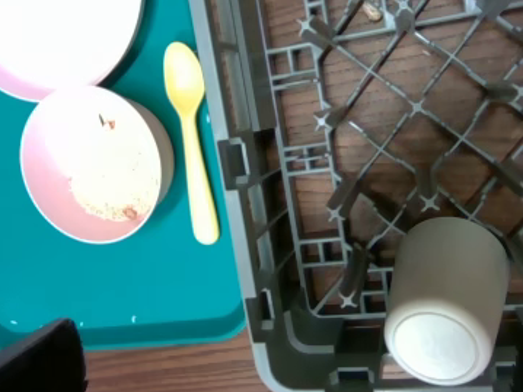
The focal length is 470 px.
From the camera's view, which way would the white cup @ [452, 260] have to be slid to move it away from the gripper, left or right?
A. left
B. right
B
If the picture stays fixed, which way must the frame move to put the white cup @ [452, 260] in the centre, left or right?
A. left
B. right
B
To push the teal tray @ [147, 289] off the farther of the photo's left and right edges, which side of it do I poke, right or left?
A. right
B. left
B
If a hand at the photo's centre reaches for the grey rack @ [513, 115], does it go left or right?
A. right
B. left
A
